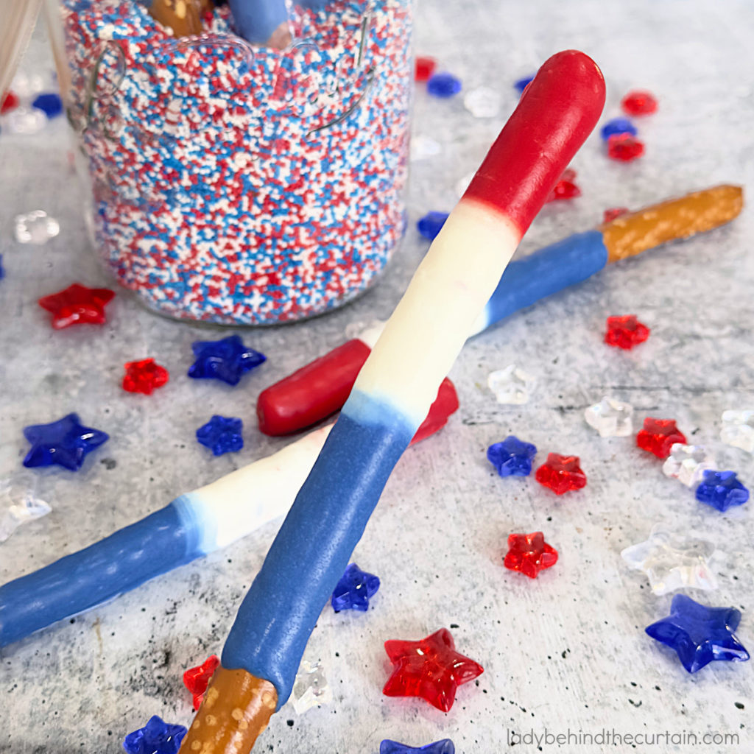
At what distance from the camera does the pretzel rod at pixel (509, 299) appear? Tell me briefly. Somewhere near 440mm.
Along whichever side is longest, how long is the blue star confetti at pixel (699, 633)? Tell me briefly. 25mm end to end.
